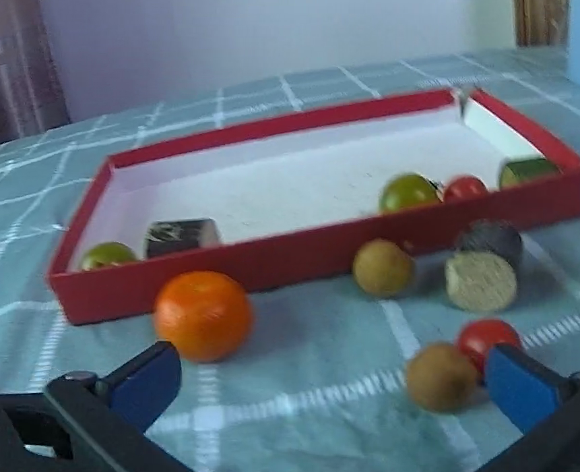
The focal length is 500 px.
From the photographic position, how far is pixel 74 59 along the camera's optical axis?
1.23 meters

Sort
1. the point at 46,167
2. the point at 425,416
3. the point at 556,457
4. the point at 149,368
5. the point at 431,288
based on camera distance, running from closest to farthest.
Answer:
the point at 556,457
the point at 149,368
the point at 425,416
the point at 431,288
the point at 46,167

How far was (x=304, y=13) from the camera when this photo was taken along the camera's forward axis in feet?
3.63

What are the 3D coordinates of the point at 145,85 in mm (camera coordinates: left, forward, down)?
(387, 1248, -392)

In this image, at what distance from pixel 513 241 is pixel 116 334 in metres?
0.20

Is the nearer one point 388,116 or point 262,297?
point 262,297

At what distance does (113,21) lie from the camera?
1171 mm

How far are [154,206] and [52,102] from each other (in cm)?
111.8

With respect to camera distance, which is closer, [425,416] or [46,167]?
[425,416]

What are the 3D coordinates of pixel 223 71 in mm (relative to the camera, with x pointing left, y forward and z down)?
(170, 1204, -407)

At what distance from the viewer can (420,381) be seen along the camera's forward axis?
168mm

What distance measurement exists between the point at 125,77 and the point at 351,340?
47.99 inches

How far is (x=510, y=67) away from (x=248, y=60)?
28.86 inches

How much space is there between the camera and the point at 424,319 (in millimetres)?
221

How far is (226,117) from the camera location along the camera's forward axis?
545 millimetres

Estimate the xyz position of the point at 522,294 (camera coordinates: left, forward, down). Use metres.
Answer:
(-0.110, 0.221, 0.028)

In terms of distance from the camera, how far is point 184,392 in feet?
0.67

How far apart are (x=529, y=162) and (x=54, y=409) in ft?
0.93

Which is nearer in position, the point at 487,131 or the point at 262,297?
the point at 262,297

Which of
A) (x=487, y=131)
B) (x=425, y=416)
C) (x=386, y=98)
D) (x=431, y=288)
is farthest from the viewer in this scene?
(x=386, y=98)

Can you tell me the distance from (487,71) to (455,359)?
536 mm

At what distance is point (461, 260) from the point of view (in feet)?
0.70

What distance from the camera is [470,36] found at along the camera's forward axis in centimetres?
106.6
